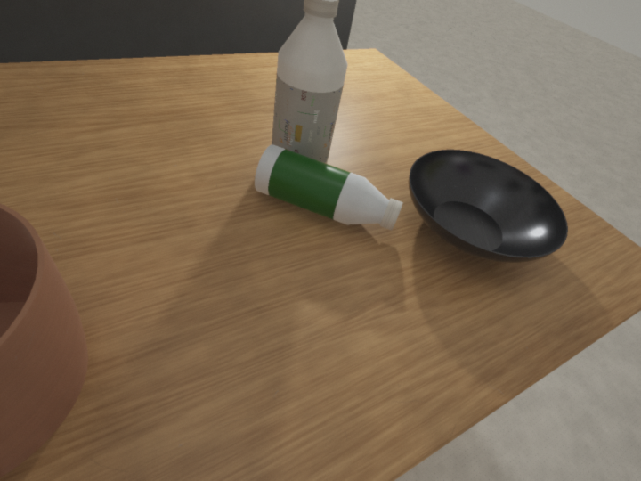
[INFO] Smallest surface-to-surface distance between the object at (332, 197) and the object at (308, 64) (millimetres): 5
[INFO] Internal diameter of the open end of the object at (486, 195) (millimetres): 163
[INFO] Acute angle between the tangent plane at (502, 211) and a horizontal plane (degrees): 34
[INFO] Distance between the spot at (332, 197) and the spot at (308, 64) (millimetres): 122
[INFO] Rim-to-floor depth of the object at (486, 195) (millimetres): 43
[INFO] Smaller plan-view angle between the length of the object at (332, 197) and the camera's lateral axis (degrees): 20
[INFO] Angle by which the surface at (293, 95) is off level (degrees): 90
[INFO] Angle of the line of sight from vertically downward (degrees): 43
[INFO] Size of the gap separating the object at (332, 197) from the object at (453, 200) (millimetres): 11
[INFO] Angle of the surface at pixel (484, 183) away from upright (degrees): 49
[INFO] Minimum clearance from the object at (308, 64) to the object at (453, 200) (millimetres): 94
